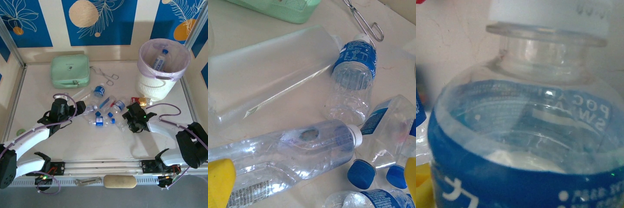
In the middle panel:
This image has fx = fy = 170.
the long bottle located at (303, 149) offset from the fingertips along pointing direction: 56 millimeters.
lateral correction for the blue caps located at (362, 173): Right.
the blue caps located at (362, 173) camera depth: 203 millimeters.
the long bottle located at (303, 149) sideways distance from gripper: Left: 14 millimeters.
